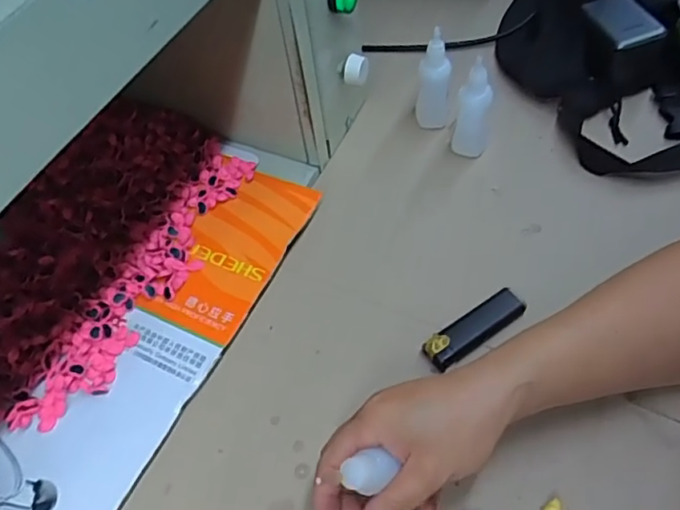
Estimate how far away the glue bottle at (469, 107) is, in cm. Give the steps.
Edge pixels: (481, 56), (465, 157)
Physical size: about 8.8 cm
Size in the image = sqrt((481 - 465)^2 + (157 - 56)^2) = 102 px
Focal length: about 610 px
Distance from the camera = focal length * physical size / size in the image = 610 * 8.8 / 102 = 52.6 cm
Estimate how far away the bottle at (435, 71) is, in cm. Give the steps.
Edge pixels: (437, 26), (431, 128)
Physical size: about 9.3 cm
Size in the image = sqrt((437 - 431)^2 + (128 - 26)^2) = 102 px
Distance from the camera = focal length * physical size / size in the image = 610 * 9.3 / 102 = 55.6 cm
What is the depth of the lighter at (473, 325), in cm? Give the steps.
Edge pixels: (429, 359), (518, 297)
Physical size: about 7.9 cm
Size in the image = sqrt((518 - 429)^2 + (359 - 297)^2) = 108 px
Distance from the camera = focal length * physical size / size in the image = 610 * 7.9 / 108 = 44.6 cm
